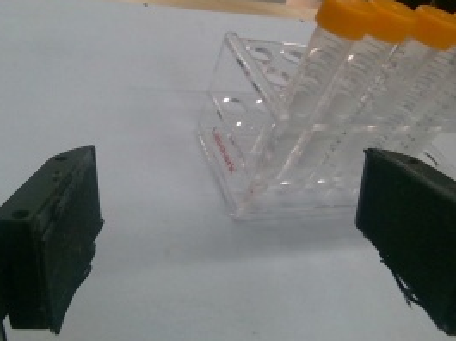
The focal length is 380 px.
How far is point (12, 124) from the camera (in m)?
0.226
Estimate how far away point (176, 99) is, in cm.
28.4
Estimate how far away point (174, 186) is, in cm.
22.0
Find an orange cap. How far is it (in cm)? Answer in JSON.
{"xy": [346, 14], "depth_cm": 14.0}
